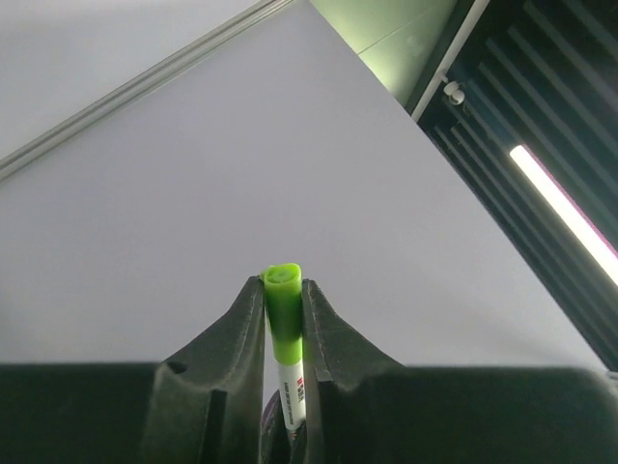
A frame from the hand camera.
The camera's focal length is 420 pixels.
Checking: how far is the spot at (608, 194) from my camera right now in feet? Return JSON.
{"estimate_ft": 6.6}
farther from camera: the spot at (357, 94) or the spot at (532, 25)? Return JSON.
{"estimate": "spot at (532, 25)"}
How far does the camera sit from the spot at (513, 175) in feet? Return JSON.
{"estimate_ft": 8.2}
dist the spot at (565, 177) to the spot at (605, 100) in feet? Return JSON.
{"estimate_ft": 1.7}
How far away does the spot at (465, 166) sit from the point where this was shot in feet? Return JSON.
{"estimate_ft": 9.3}
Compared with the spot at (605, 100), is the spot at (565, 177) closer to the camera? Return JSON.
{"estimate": false}
